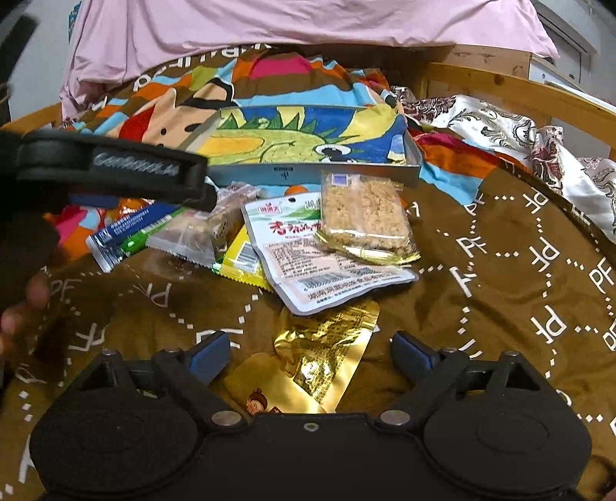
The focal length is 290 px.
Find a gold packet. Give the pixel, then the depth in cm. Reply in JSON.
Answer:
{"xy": [319, 355], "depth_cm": 15.4}

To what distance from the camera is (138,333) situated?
0.491ft

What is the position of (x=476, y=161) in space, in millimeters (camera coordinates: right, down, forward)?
(206, -130, 303)

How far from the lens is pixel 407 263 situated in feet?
0.730

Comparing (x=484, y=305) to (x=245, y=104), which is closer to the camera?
(x=484, y=305)

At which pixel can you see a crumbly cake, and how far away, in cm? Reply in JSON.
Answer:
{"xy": [362, 216], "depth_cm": 23.5}

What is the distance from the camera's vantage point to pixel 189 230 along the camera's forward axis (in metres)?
0.211

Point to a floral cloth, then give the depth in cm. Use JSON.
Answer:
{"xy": [501, 127], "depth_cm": 37.4}

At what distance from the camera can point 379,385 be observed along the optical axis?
0.454 feet

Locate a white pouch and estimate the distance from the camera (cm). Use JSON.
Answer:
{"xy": [319, 254], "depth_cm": 22.1}

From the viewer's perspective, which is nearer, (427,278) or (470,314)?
(470,314)

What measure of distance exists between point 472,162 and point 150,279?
1.231ft

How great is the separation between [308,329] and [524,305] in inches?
6.43

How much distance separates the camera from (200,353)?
10.6 cm

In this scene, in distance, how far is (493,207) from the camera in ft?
0.830

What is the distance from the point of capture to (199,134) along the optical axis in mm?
451

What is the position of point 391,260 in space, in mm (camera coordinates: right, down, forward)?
(62, -4, 219)

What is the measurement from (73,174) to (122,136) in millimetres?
467

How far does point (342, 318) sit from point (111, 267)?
213 millimetres

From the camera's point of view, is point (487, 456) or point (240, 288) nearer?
point (487, 456)

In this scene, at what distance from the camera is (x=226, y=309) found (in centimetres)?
19.1
